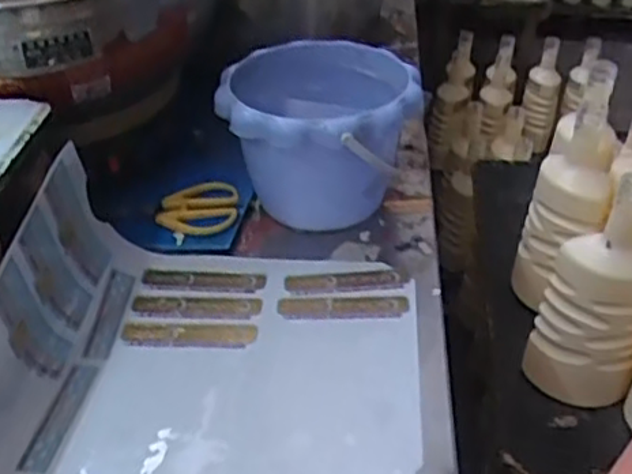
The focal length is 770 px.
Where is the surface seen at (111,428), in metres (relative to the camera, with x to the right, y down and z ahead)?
(-0.122, 0.114, 0.459)

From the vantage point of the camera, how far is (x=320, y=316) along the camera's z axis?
1.802 ft

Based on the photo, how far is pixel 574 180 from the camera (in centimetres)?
84.4

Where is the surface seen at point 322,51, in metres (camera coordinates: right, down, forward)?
(0.005, -0.156, 0.648)

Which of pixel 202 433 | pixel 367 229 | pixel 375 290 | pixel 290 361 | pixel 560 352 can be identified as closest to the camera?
pixel 202 433

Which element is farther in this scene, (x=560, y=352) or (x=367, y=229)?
(x=560, y=352)

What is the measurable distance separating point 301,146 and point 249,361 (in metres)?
0.153

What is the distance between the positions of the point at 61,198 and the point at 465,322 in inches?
35.95

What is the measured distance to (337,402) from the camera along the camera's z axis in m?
0.482

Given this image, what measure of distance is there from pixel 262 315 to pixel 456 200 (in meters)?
0.983

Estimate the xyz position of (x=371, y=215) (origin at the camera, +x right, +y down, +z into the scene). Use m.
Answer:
(0.045, -0.017, 0.633)

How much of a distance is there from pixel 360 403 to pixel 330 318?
0.084m

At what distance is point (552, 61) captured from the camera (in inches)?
84.47

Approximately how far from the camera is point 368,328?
21.27 inches

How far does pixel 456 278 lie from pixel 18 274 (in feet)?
3.521

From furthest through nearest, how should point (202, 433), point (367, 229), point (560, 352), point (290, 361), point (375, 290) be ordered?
1. point (560, 352)
2. point (367, 229)
3. point (375, 290)
4. point (290, 361)
5. point (202, 433)

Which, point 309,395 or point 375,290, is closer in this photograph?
point 309,395

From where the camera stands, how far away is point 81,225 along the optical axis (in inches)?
21.53

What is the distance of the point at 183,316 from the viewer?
0.547 m

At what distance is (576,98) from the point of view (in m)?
2.161

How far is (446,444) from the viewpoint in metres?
0.451

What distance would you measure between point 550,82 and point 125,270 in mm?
1704

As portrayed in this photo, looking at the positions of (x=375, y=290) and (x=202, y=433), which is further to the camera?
(x=375, y=290)
